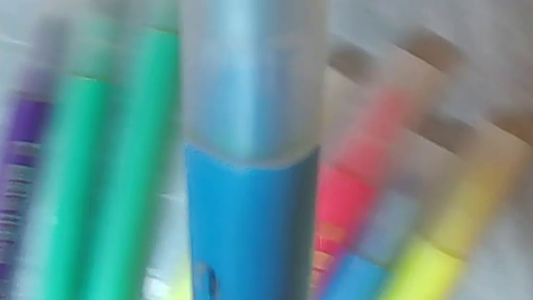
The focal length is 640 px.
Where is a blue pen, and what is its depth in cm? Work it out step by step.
Location: (264, 77)
Endpoints: (185, 163), (316, 165)
Size in the image = √((316 − 185)² + (165 − 163)²) = 131 px
True size ≈ 1.4 cm
Depth = focal length × true size / size in the image = 640 × 1.4 / 131 = 6.8 cm
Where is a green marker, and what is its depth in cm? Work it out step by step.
Location: (143, 128)
Endpoints: (110, 146), (166, 157)
Size in the image = √((166 − 110)² + (157 − 146)²) = 57 px
True size ≈ 1.8 cm
Depth = focal length × true size / size in the image = 640 × 1.8 / 57 = 20.2 cm
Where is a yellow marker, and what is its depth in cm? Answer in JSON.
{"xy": [497, 150], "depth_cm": 16.4}
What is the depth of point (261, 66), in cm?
6.3
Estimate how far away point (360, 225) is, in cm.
17.0
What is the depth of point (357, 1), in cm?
17.7
